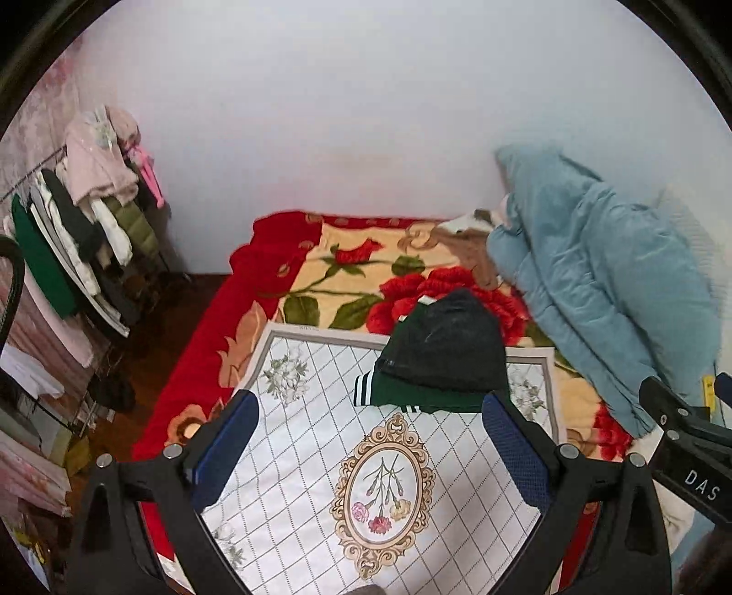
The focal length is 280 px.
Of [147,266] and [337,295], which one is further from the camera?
[147,266]

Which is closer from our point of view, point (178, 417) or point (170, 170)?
point (178, 417)

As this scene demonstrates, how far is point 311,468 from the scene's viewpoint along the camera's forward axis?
50.2 centimetres

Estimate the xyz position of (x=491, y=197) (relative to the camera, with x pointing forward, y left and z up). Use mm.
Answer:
(942, -491, 433)

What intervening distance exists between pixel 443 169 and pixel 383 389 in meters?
0.802

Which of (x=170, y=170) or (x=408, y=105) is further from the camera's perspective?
(x=170, y=170)

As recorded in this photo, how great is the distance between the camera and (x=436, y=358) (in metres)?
0.557

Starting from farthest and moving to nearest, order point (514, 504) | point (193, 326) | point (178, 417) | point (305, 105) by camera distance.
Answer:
1. point (193, 326)
2. point (305, 105)
3. point (178, 417)
4. point (514, 504)

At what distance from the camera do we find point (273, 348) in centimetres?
72.6

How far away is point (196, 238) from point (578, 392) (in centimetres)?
186.6

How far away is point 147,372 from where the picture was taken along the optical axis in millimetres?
1208

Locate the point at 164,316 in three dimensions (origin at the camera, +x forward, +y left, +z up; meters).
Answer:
(1.481, 1.295, -0.038)

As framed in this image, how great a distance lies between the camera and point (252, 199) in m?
1.156

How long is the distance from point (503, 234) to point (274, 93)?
96.2cm

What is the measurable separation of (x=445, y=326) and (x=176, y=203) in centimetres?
150.7

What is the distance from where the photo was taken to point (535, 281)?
0.677 metres

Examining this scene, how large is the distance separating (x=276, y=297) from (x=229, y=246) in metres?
0.786

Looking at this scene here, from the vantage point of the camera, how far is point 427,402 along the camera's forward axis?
553 millimetres

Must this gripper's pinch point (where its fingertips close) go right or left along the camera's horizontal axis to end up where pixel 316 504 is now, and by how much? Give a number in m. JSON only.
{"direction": "left", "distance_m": 0.093}

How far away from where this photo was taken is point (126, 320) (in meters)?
1.029

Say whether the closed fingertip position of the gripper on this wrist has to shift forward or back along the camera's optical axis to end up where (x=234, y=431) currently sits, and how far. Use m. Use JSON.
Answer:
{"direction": "back", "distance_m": 0.046}

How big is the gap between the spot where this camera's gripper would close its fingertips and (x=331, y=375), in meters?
0.549

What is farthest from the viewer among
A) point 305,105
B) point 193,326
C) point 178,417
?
point 193,326

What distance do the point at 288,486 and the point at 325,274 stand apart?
0.644 m

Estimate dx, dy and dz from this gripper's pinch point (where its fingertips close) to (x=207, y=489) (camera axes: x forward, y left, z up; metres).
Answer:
(-0.068, 0.047, -0.020)

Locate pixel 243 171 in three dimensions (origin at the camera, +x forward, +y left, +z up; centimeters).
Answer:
(105.3, 53.4, 61.3)

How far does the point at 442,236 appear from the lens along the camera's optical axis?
974 mm
